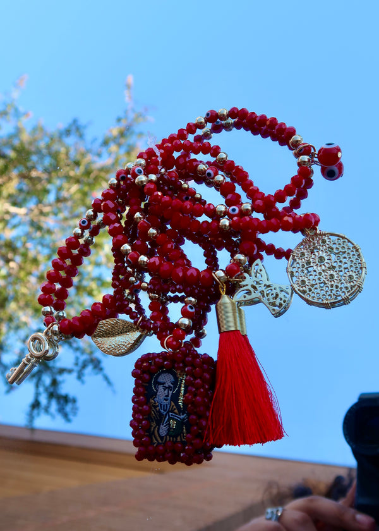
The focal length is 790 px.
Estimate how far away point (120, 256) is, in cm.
37.0
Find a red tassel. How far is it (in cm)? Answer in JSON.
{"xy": [241, 395], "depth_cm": 32.9}
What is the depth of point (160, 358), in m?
0.341
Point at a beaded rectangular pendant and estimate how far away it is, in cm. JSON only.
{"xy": [173, 406], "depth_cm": 33.6}
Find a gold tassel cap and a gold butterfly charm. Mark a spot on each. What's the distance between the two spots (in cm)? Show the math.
Gold tassel cap: pixel (227, 314), depth ≈ 33.9 cm
Gold butterfly charm: pixel (263, 291), depth ≈ 34.0 cm
Difference across the image ≈ 1.8 cm
Depth difference = 34.0 − 33.9 = 0.1 cm
Distance = √(difference across the image² + depth difference²) = √(1.8² + 0.1²) = 1.8 cm
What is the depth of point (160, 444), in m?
0.336
